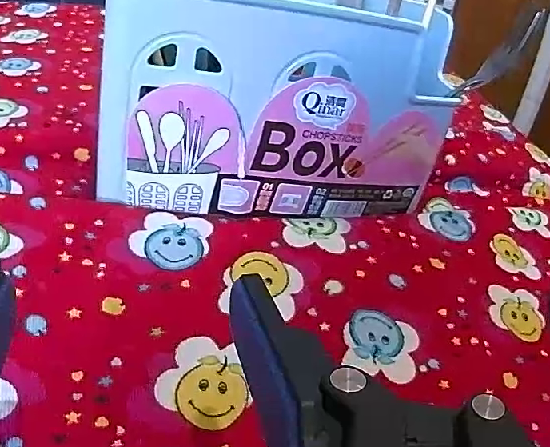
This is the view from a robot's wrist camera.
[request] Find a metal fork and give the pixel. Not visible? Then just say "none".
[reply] (501, 59)
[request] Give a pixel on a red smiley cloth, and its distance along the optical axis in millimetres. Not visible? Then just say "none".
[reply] (75, 328), 168 millimeters
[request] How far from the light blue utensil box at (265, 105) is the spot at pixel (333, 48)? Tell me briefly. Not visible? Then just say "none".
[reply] Looks like 39 millimeters.
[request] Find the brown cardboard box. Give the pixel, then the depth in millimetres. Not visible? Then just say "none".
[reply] none
